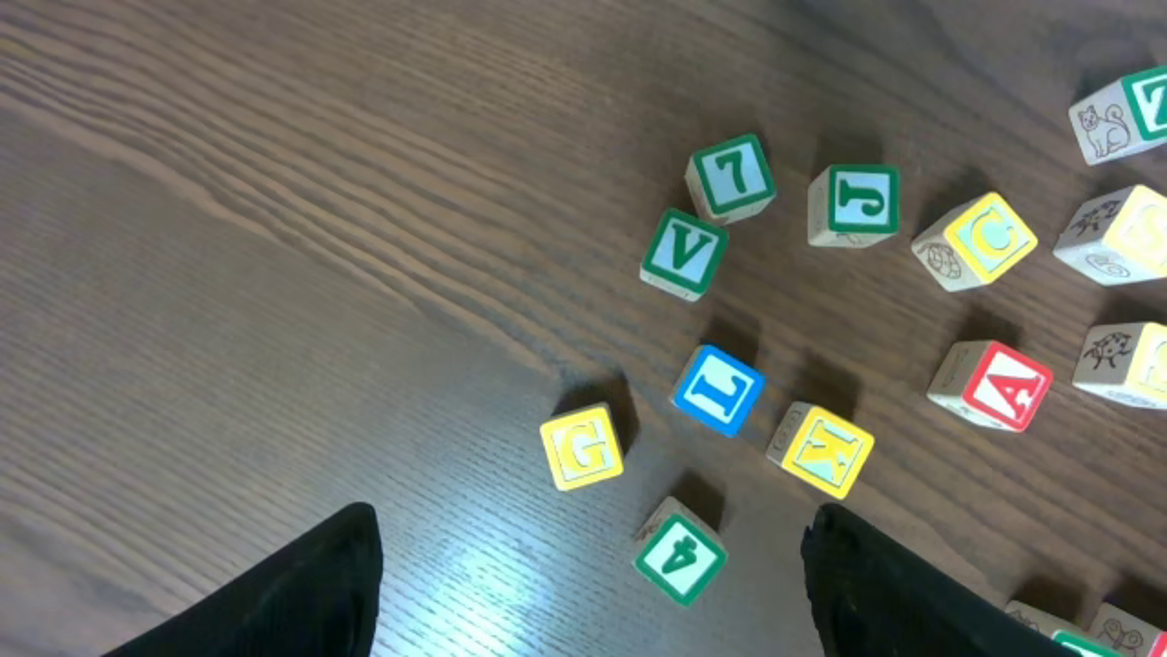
Question: Tell me the distance between the cube at (726, 174) and the yellow block at (580, 444).
Answer: About 5.2 in.

Question: I'm about to grab the yellow block at (580, 444). How wide is it?
Answer: Somewhere near 1.2 in.

Question: Please check if the cube at (726, 174)'s width goes beyond 0.7 in. Reply YES or NO.
Answer: YES

